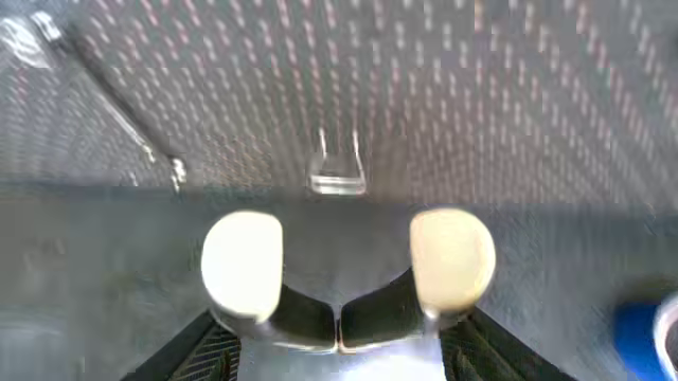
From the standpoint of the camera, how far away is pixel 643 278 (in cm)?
35.1

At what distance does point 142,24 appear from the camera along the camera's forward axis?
199mm

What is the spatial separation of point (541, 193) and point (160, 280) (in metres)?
0.407

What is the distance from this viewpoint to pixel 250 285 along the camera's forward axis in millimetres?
69

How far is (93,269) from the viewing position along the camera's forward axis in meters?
0.375

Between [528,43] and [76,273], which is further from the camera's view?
[76,273]

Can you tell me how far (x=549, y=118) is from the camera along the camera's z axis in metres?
0.235

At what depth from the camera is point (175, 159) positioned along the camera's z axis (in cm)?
35.5

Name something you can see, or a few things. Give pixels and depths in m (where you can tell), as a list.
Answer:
- pegboard (509, 95): 0.219 m
- wrench (106, 106): 0.280 m
- pliers (242, 265): 0.070 m
- wire hook (337, 175)

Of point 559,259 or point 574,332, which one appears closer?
point 574,332

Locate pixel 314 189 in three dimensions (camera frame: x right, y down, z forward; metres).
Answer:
(-0.020, -0.002, 0.393)

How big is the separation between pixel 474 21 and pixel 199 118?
212 millimetres

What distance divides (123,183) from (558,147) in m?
0.451

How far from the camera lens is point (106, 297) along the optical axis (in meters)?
0.365

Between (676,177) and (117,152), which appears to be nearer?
(676,177)

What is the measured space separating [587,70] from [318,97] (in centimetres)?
16.2

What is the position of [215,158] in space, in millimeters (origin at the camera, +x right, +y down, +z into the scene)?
(-117, -34, 346)

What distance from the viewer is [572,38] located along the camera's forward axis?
0.175 metres
